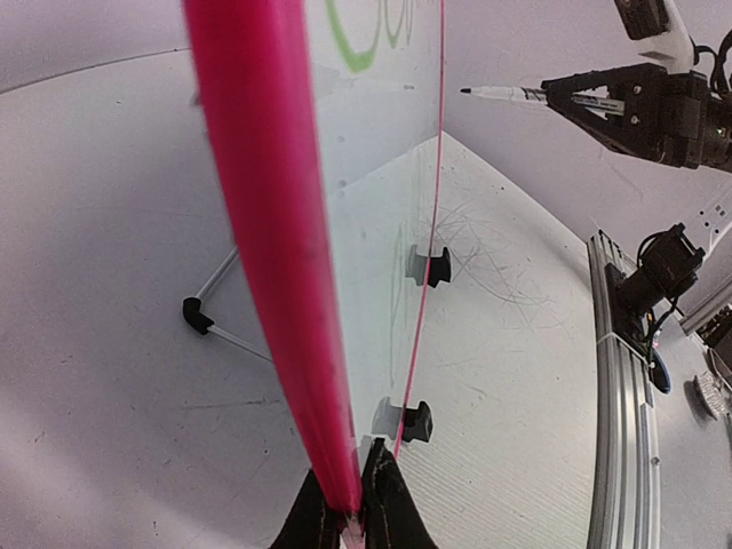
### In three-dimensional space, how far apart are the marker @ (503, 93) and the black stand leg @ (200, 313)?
24.6 centimetres

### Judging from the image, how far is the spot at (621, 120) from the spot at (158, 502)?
35.5 centimetres

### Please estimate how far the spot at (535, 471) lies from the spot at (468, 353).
11.7 centimetres

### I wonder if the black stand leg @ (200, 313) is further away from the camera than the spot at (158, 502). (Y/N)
Y

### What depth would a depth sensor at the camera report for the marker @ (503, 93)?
23.4 centimetres

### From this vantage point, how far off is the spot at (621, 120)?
20.8 centimetres

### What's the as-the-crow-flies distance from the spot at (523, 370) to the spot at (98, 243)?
36.9 centimetres

